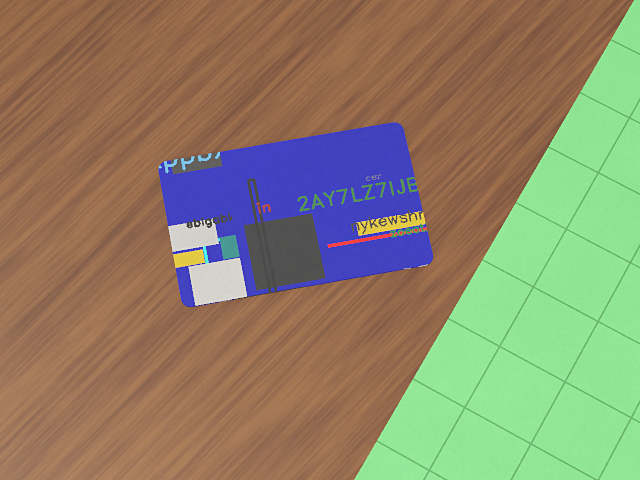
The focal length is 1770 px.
Query: Longest visible extent of the card @ 293,214, in meters?
Result: 0.085 m
